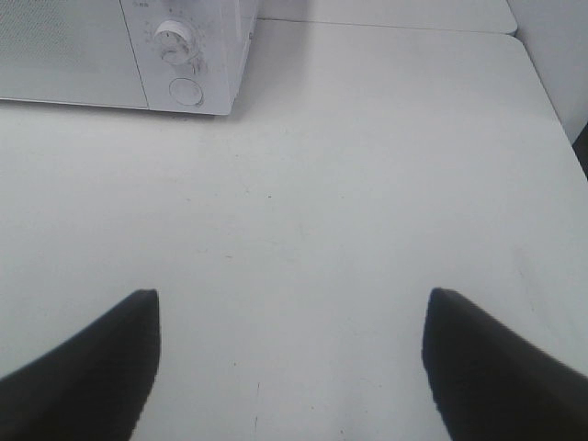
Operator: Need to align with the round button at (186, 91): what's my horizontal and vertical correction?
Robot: 10.7 cm left and 0.7 cm up
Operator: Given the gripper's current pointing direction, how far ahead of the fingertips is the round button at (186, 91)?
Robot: around 40.9 cm
